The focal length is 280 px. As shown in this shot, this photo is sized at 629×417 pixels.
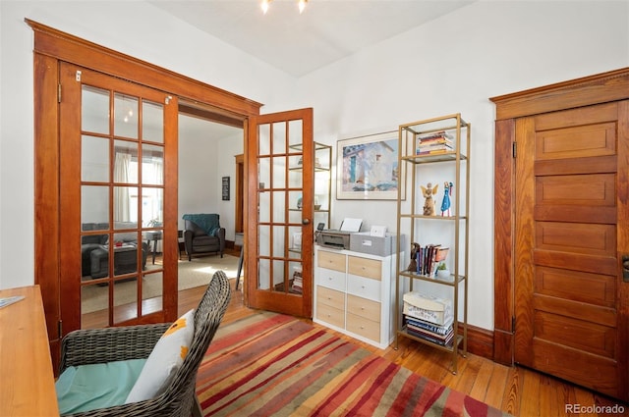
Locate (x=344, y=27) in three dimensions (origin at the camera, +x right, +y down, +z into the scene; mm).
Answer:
(286, -1725, 2631)

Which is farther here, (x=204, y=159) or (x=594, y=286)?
(x=204, y=159)

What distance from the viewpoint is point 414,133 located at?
2.48m

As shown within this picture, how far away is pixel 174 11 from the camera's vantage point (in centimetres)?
246

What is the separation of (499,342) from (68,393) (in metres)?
2.62

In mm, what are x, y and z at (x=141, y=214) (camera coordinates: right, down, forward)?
(-1496, 51, 2379)

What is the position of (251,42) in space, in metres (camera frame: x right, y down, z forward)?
(-0.67, -1.76, 2.92)

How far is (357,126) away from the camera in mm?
2980

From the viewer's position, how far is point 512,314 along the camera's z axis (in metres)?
2.10

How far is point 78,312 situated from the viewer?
2.05 meters

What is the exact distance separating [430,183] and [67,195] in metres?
2.87

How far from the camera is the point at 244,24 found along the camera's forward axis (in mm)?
2627

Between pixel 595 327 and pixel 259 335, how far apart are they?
2.47 meters

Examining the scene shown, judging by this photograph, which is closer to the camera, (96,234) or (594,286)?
(594,286)

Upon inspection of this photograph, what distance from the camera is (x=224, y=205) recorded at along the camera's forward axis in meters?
6.98

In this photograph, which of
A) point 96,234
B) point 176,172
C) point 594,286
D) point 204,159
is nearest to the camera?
point 594,286

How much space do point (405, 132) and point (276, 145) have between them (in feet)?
4.51

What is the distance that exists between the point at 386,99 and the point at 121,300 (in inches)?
119

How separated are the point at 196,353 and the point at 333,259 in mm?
1883

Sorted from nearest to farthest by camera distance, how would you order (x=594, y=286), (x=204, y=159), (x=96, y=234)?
(x=594, y=286) → (x=96, y=234) → (x=204, y=159)

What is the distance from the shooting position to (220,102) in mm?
2881

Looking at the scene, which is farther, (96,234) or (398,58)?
(398,58)

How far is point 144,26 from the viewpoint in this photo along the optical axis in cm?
234
